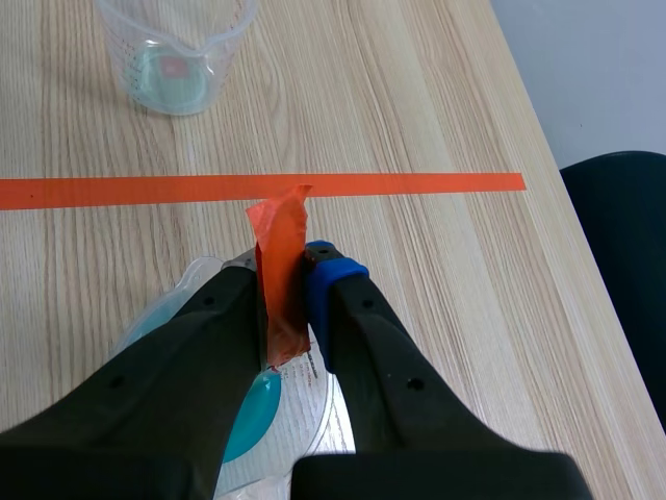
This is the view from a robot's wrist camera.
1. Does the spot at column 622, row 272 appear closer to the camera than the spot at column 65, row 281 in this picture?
no
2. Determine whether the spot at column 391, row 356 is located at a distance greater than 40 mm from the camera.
yes
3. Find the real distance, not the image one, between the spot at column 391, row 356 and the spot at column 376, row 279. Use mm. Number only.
245
